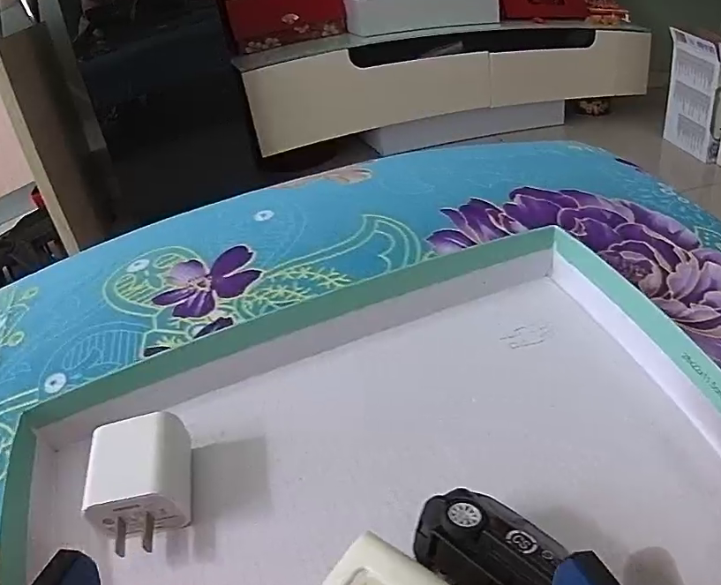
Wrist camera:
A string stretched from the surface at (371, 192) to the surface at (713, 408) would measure 26 centimeters.
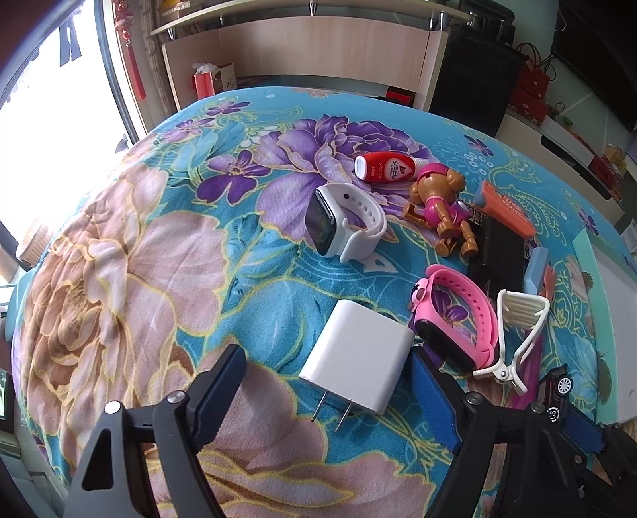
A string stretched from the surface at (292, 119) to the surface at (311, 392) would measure 29 centimeters.
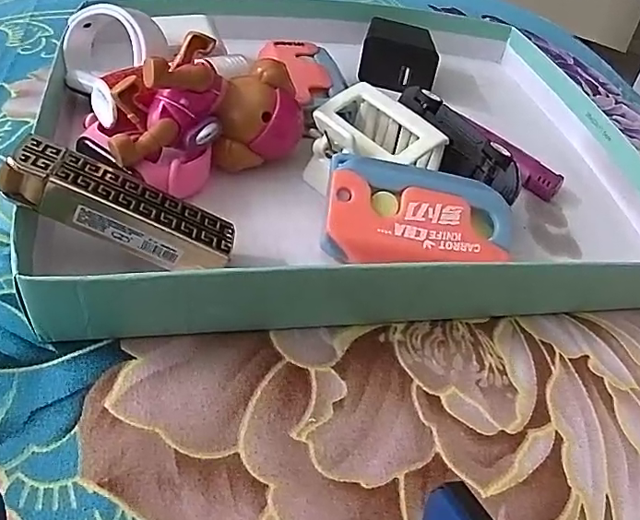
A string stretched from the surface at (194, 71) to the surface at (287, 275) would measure 9 centimeters.
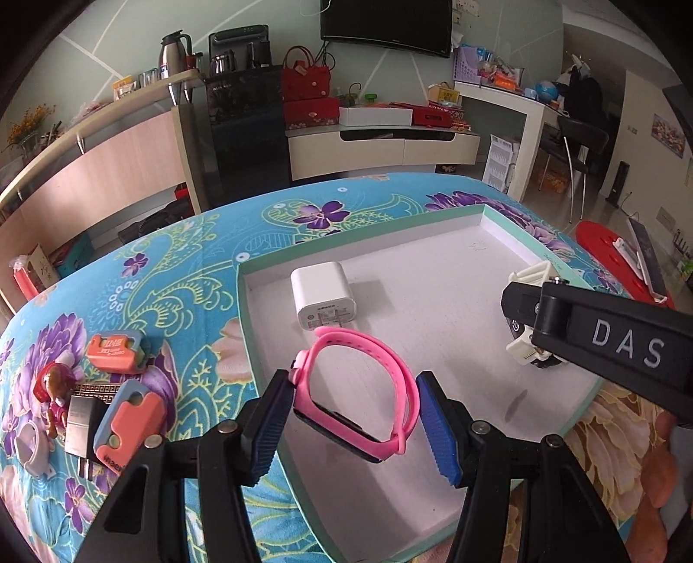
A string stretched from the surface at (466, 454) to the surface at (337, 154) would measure 137 centimeters.
